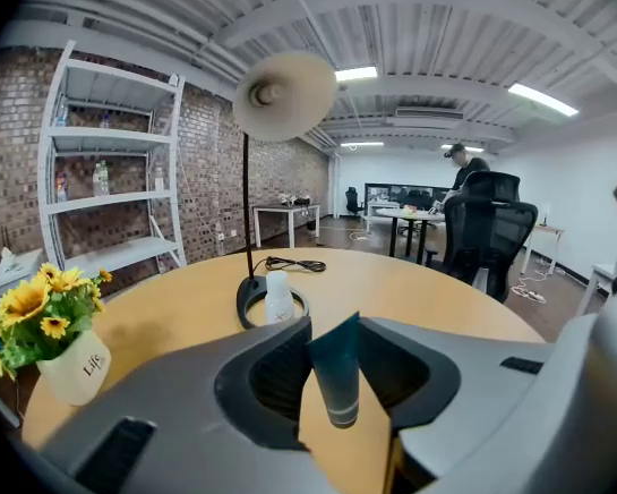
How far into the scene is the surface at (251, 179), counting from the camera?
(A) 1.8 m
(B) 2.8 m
B
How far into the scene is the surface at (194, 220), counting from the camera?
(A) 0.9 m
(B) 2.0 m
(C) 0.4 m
B
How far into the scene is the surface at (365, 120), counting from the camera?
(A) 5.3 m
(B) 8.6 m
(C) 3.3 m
C
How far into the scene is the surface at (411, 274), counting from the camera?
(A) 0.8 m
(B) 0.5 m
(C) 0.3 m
B
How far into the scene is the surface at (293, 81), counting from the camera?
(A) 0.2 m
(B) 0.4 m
A
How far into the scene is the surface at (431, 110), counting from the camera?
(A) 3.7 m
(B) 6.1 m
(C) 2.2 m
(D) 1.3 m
C
